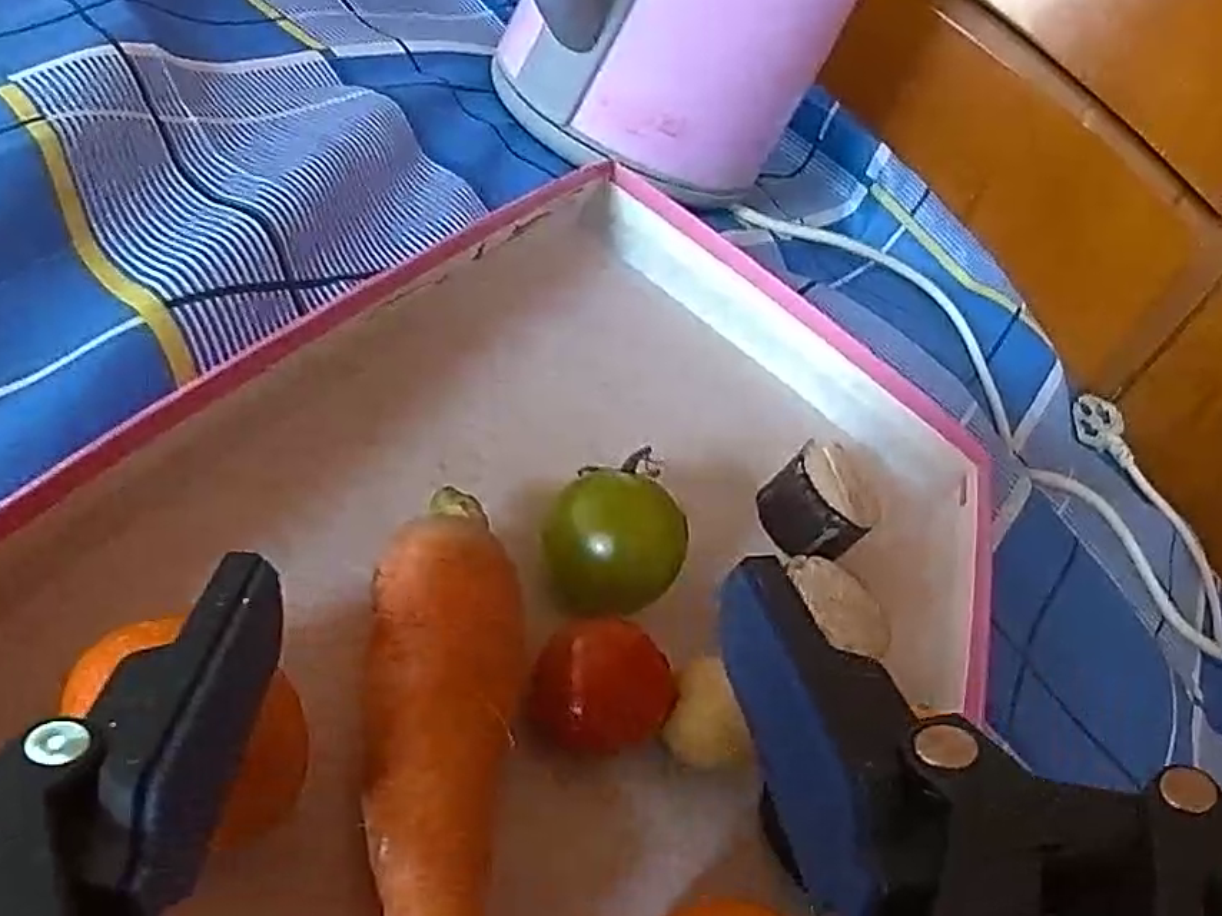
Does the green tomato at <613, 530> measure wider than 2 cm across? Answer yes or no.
yes

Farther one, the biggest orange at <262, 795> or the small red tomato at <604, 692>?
the small red tomato

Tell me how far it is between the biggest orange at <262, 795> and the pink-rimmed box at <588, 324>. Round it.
around 20 cm

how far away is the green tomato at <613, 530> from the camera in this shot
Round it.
around 19 cm

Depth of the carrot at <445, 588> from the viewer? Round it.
around 16 cm

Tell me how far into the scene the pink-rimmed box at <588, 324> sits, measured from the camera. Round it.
around 29 cm

